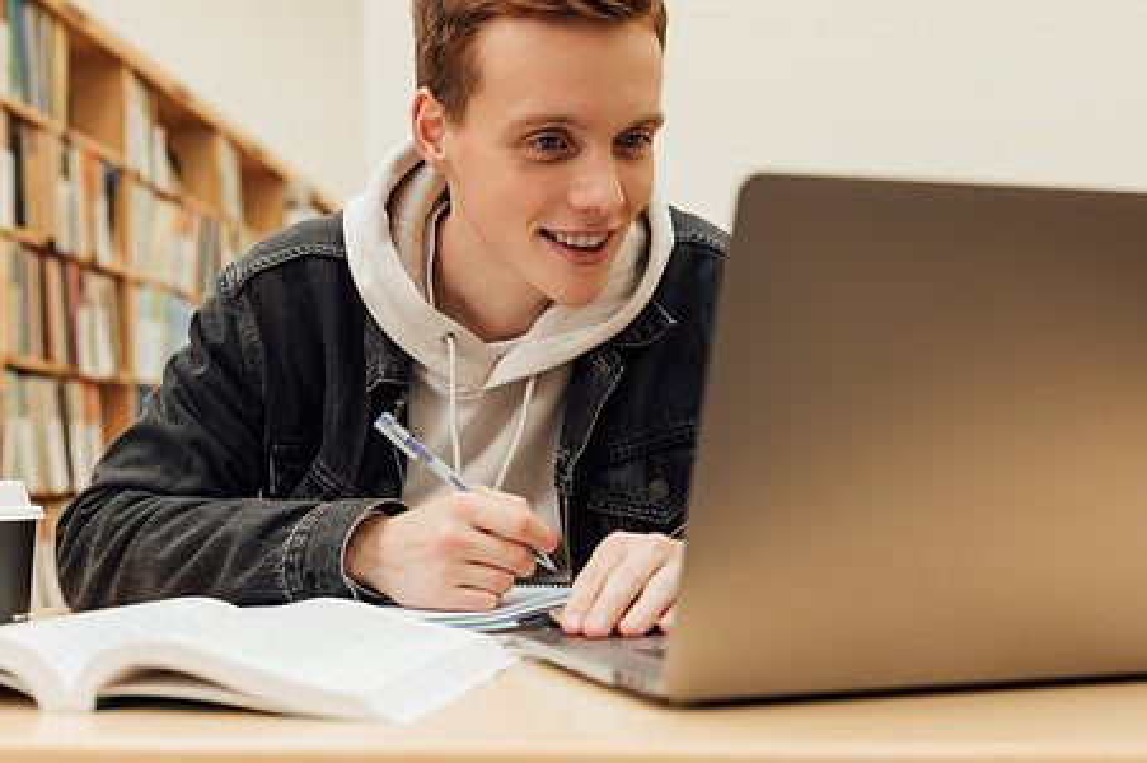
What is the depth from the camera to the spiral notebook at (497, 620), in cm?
84.3
